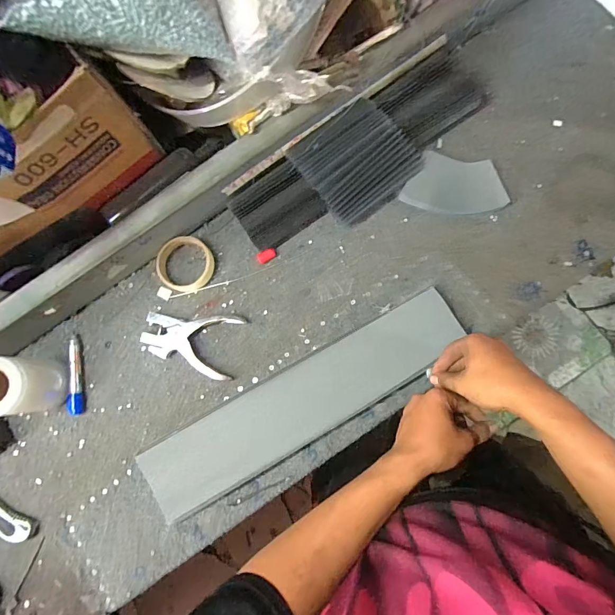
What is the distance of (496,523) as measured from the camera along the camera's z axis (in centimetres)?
33.7

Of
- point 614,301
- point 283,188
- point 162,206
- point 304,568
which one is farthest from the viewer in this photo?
point 614,301

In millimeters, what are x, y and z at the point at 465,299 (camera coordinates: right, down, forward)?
(238, -12, 566)

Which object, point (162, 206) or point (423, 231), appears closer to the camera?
point (162, 206)

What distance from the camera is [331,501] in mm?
400

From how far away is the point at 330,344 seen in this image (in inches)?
22.08

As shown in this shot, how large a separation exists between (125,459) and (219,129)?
0.528 m

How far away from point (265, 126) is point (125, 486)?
1.876 ft

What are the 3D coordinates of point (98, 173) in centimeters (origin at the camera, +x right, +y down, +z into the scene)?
(-29.8, -19.1, 53.5)

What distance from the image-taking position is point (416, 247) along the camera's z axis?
584mm

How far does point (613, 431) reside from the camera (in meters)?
1.331

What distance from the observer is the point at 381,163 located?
0.570 metres

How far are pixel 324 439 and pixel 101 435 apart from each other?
1.115 ft

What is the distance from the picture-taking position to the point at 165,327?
58.5 centimetres

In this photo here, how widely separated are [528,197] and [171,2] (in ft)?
1.758

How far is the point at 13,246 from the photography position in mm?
540

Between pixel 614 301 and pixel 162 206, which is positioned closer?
pixel 162 206

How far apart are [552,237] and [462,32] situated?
351 millimetres

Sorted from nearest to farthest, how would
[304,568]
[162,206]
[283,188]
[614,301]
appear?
[304,568], [162,206], [283,188], [614,301]

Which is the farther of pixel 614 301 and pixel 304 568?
pixel 614 301

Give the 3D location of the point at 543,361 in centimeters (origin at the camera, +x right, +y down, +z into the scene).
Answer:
(87.1, 19.8, 138.5)

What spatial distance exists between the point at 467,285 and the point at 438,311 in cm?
7.4

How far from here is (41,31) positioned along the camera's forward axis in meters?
0.385
